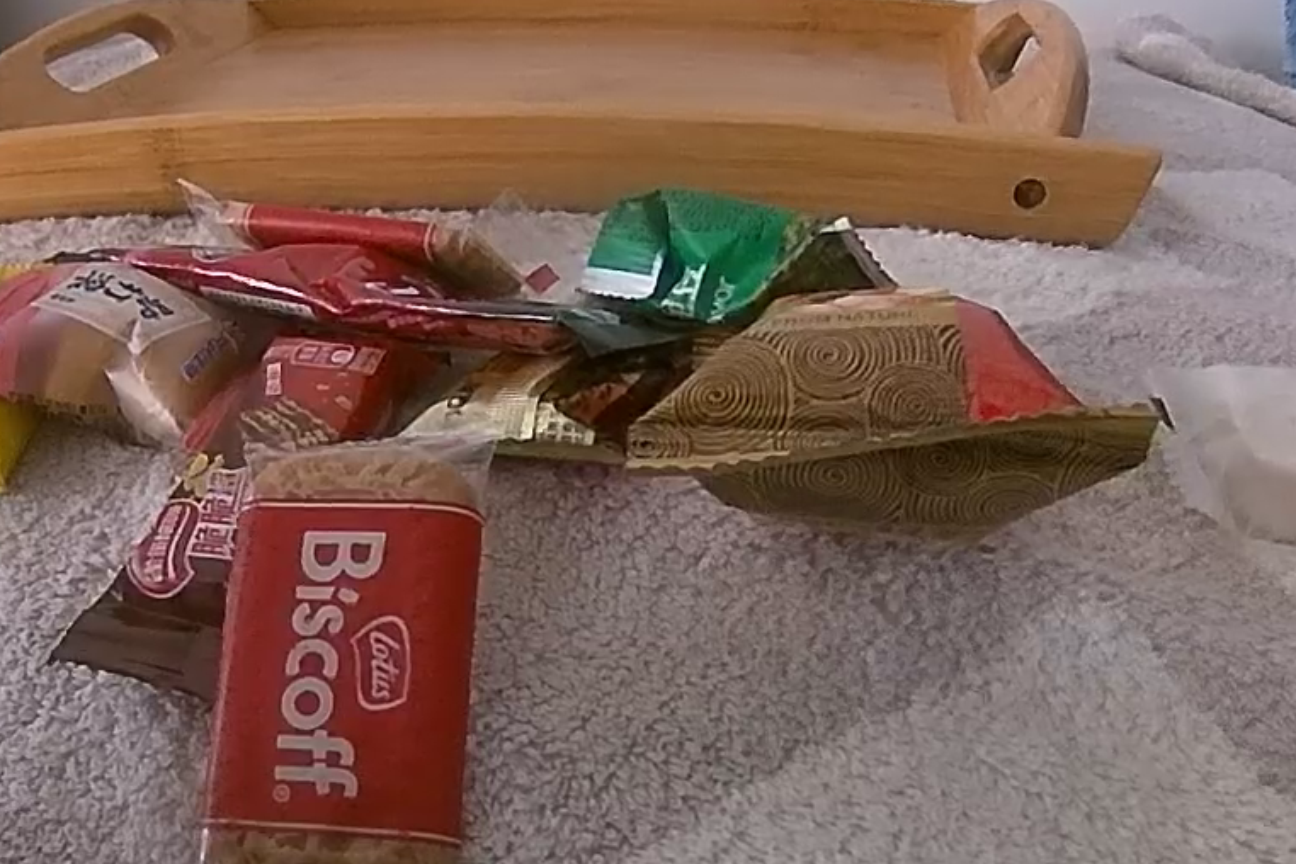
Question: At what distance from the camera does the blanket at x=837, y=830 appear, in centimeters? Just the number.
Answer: 16.4

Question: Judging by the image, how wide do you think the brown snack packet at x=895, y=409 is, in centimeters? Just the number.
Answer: 3.3

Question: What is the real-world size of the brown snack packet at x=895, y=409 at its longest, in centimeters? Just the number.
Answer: 6.1

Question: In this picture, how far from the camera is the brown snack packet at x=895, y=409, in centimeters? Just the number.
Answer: 16.0

